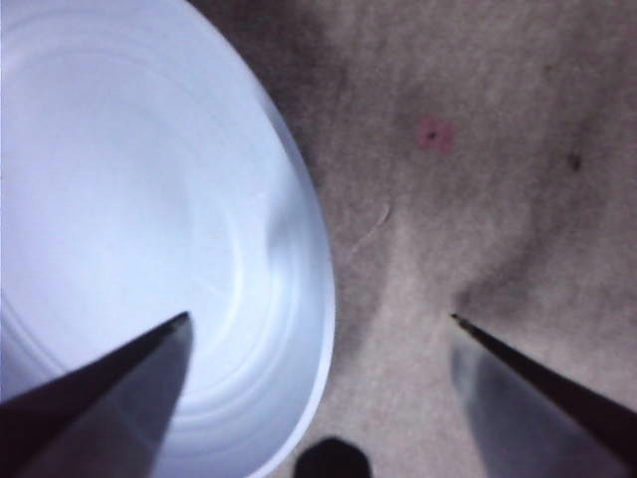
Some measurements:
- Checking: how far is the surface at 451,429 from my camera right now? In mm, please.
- The camera is 156 mm from the surface at 451,429.
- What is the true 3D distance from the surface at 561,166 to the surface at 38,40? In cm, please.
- They're about 18.0 cm apart.
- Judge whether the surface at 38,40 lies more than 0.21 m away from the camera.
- nope
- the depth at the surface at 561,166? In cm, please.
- I'd say 12.1 cm.
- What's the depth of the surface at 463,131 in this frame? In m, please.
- Somewhere near 0.127 m.
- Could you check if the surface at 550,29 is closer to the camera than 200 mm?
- yep
